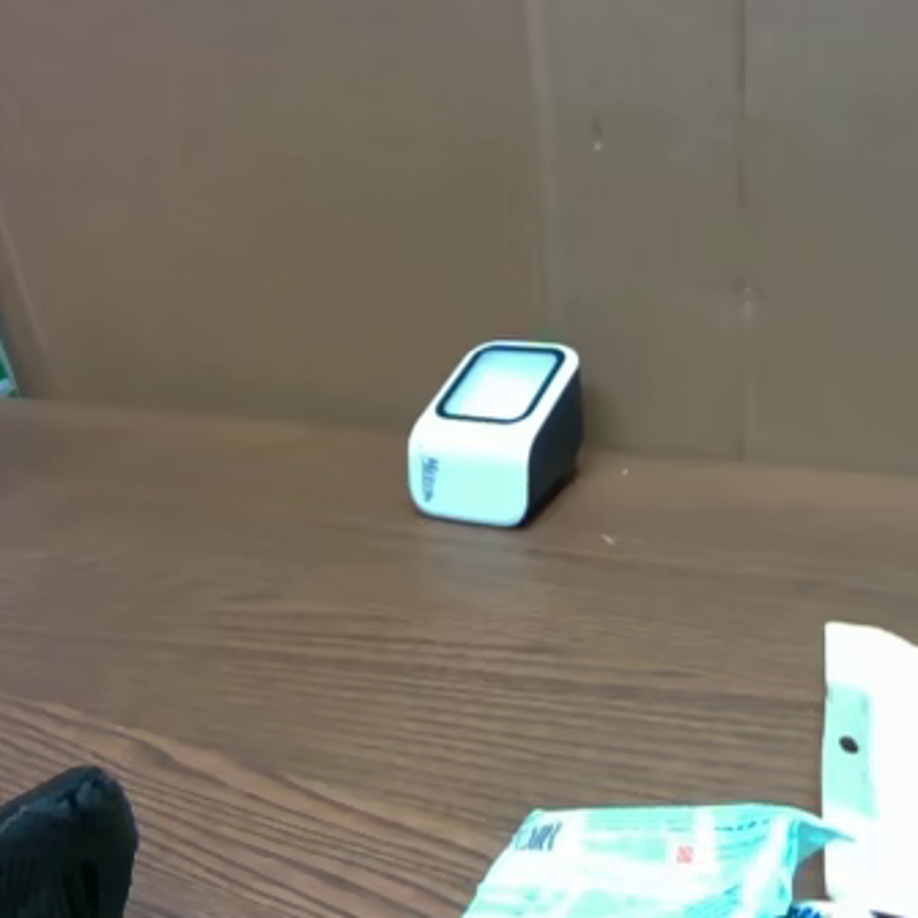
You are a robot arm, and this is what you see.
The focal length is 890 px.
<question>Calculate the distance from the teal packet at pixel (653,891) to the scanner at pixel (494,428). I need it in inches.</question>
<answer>13.7</answer>
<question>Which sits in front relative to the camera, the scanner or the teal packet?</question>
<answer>teal packet</answer>
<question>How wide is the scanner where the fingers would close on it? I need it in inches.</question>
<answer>4.7</answer>
